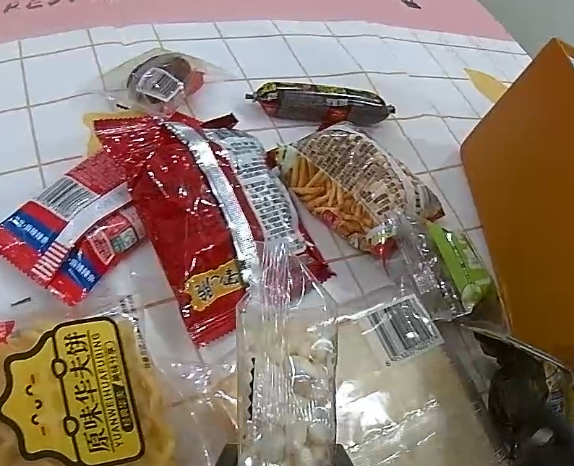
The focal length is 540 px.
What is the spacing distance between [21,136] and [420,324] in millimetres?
238

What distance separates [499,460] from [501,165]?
0.599 ft

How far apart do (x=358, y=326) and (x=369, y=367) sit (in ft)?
0.064

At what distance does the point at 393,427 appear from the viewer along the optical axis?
0.712 feet

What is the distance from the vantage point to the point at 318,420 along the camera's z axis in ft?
0.412

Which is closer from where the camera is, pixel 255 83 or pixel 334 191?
pixel 334 191

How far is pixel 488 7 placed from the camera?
0.588 meters

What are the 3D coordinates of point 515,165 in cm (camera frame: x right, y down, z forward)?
(13.8, -4.6, 30.8)

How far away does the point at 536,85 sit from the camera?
294 millimetres

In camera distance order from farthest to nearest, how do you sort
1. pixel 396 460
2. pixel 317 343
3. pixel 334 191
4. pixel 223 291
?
pixel 334 191 > pixel 223 291 > pixel 396 460 > pixel 317 343

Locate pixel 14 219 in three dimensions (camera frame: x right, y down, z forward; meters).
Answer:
(-0.130, -0.011, 0.237)

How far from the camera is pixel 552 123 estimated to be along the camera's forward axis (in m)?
0.279

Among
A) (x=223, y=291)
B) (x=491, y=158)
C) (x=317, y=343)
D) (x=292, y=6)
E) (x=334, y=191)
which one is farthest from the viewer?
(x=292, y=6)

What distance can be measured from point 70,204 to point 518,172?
25.1 centimetres

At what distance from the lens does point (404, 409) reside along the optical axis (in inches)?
8.81

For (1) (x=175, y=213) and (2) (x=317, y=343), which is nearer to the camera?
(2) (x=317, y=343)

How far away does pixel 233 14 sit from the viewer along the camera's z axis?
399 mm

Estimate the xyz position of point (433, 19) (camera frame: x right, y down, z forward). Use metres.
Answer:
(0.145, -0.222, 0.507)

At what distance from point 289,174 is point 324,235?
0.128 ft

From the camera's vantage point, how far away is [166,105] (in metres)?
0.284

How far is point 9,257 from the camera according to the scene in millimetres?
226

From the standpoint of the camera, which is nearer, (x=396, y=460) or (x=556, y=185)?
(x=396, y=460)

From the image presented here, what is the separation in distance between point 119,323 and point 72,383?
0.030 m
